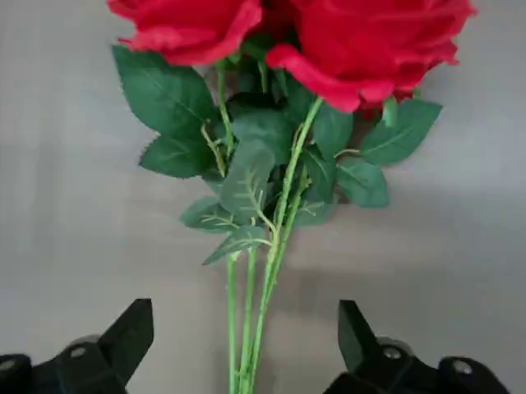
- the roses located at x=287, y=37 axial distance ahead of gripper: 15 mm.
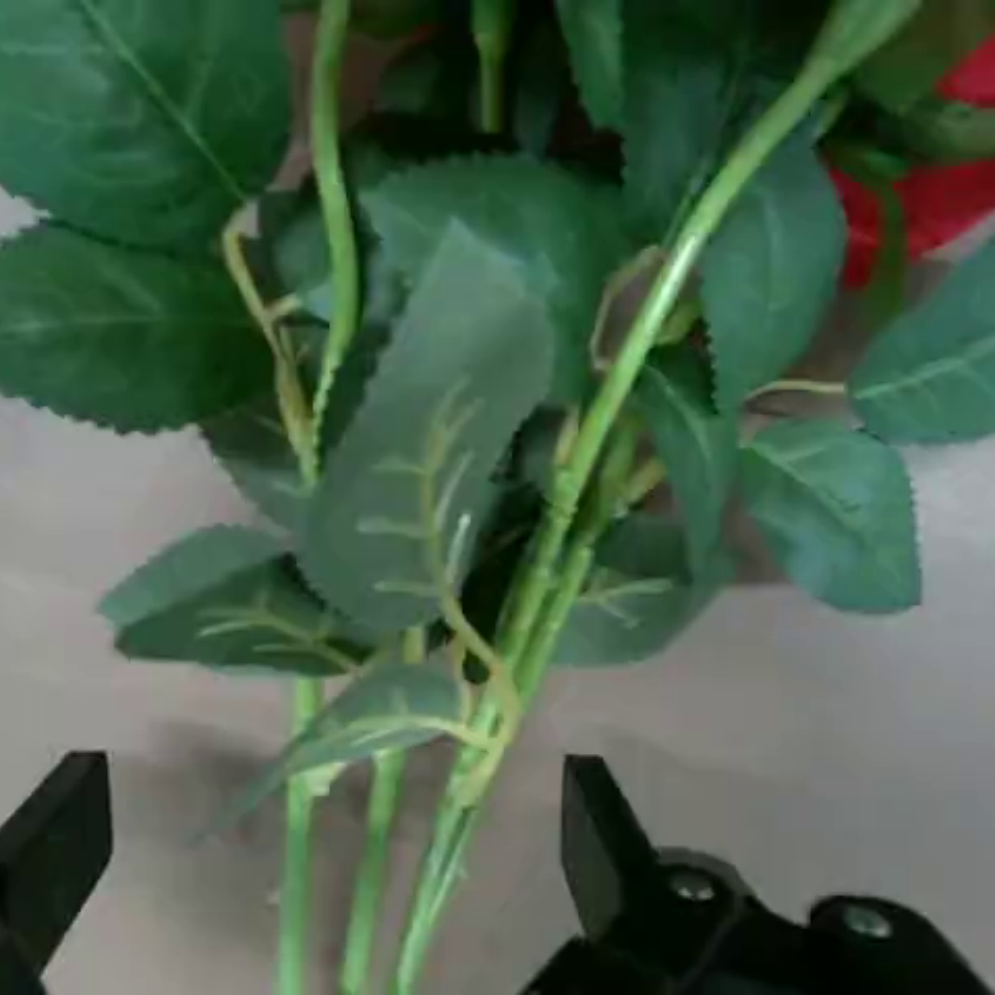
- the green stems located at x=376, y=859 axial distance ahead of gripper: 13 mm.
